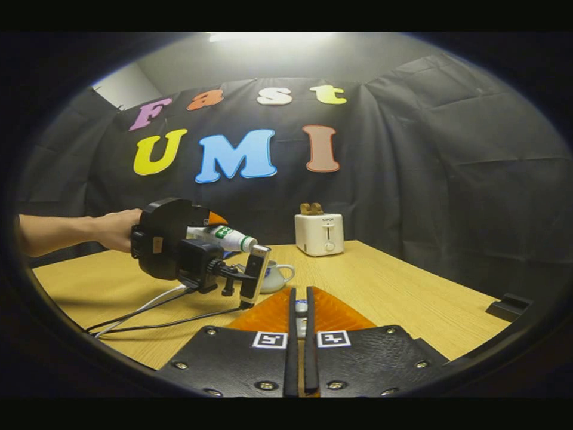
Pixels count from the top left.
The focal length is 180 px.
How far back from the lens is the white toaster at 319,233 in inches? Format: JSON
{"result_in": 22.3}

Camera-to-table at 395,292 range in inches? Format: JSON
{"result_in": 10.1}

Which is closer: point 202,334, the teapot at 274,276? Format: JSON
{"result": "point 202,334"}

Check which of point 180,331 and point 414,186 is farther from the camera. Format: JSON
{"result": "point 414,186"}

How far would I have to move to get from the white toaster at 319,233 to the teapot at 274,276 in a straight line in inches? Format: JSON
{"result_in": 11.1}

In this picture, how far from the camera is point 425,223 in inches? Format: JSON
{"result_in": 24.1}

